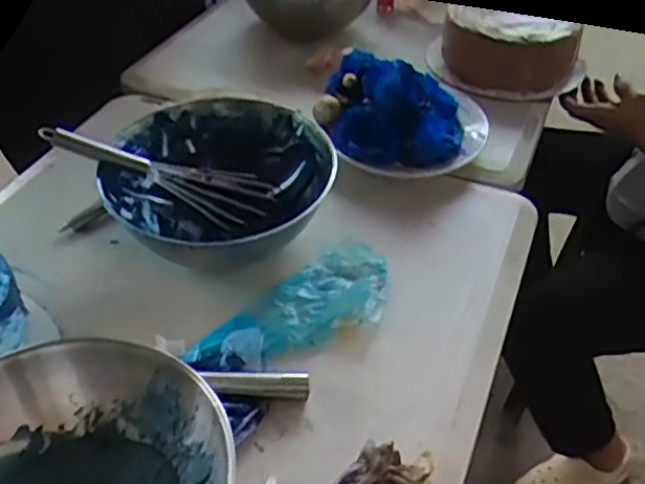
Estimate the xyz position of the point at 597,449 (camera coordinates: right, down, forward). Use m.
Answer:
(0.514, 0.388, 1.284)

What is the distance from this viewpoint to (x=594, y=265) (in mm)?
1067

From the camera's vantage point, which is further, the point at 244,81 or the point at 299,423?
the point at 244,81

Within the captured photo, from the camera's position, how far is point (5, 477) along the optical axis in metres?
0.542

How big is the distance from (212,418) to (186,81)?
2.408 ft

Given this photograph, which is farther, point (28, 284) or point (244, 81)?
point (244, 81)

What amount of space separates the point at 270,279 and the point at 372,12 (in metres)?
0.656

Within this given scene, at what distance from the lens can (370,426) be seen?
0.607 m

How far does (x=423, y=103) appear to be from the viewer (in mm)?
830

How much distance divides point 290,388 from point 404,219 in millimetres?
284

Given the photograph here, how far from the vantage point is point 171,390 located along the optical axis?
21.74 inches

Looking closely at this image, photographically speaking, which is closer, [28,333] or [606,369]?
[28,333]

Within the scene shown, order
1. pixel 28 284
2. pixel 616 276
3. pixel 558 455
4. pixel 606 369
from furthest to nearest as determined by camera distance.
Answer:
1. pixel 606 369
2. pixel 558 455
3. pixel 616 276
4. pixel 28 284

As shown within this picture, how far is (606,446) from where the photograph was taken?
128.0 centimetres

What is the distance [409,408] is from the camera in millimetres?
623

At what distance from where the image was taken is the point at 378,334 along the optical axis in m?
0.662

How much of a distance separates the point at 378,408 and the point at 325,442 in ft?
0.195

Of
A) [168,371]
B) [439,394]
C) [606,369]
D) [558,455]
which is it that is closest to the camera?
[168,371]

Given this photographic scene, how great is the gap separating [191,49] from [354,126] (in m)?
0.417

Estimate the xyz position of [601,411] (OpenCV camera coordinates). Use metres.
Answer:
(0.498, 0.302, 1.226)

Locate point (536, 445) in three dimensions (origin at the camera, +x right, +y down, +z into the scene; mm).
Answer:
(403, 384, 1294)

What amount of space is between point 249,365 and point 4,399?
0.760ft

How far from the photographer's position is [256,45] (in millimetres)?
1060
